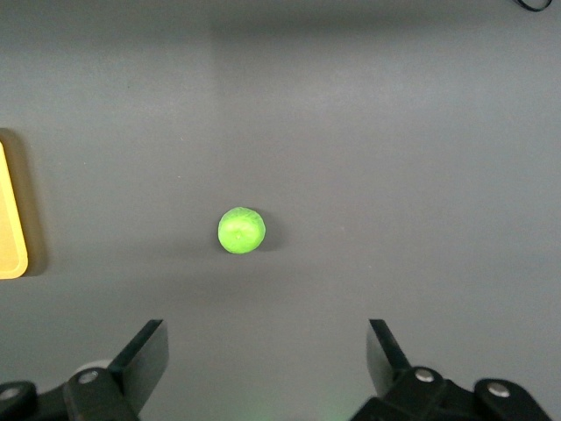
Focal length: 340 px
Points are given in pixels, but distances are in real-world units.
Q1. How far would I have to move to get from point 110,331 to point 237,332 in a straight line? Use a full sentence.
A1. The estimated distance from point 237,332 to point 110,331 is 244 mm.

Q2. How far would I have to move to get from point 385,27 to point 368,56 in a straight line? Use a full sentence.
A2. The estimated distance from point 368,56 to point 385,27 is 48 mm.

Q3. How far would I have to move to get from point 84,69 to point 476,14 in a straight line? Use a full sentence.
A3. The estimated distance from point 476,14 to point 84,69 is 620 mm.

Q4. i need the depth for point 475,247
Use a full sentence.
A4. The distance from the camera to point 475,247 is 590 mm.

